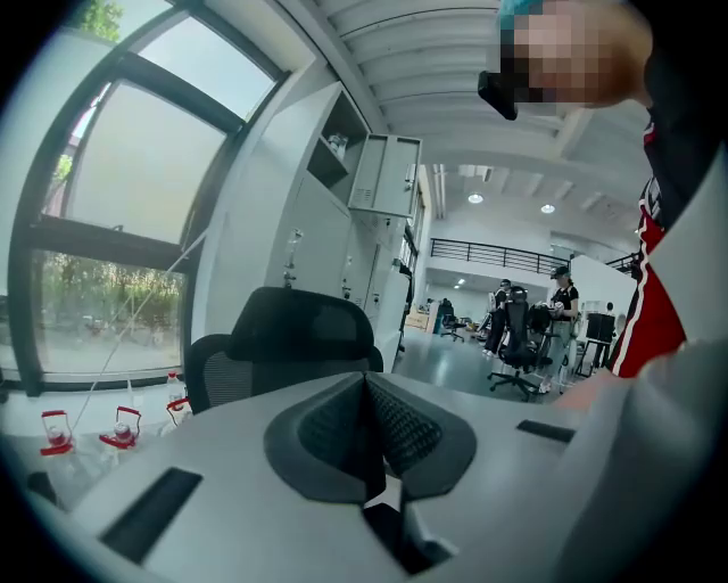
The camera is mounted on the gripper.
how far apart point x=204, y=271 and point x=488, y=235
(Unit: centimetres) 719.2 centimetres
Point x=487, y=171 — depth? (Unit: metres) 3.998 metres
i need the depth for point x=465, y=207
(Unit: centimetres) 553.2 centimetres
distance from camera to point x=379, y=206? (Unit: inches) 25.8 inches
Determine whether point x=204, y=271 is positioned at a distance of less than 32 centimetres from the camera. no
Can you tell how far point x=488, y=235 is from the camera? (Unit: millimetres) 5269 millimetres
